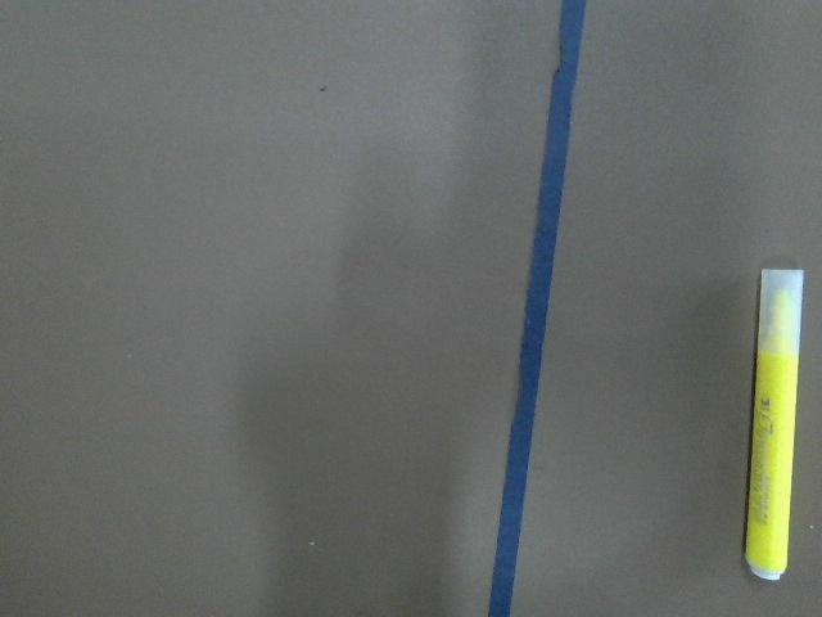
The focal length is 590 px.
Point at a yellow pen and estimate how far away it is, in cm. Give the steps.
Position in the image: (780, 296)
Edge pixels: (765, 577), (782, 270)
Apparent size = √((782 - 765)² + (577 - 270)²) = 307 px
Real size ≈ 13.3 cm
Depth = focal length × real size / apparent size = 590 × 13.3 / 307 = 25.6 cm
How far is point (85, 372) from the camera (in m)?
0.303
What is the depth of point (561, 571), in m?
0.277
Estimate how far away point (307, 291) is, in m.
0.285
